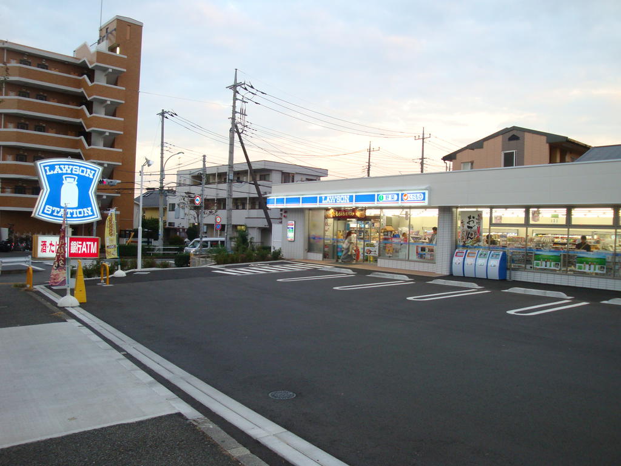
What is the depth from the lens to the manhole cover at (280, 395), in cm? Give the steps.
Opposite edges: (268, 395), (295, 395)
Actual span across the line of sight ≈ 35.9 cm
Apparent span = 295 − 268 = 27 px
Focal length ≈ 450 px
Depth = focal length × actual span ÷ apparent span = 450 × 35.9 ÷ 27 = 598.3 cm
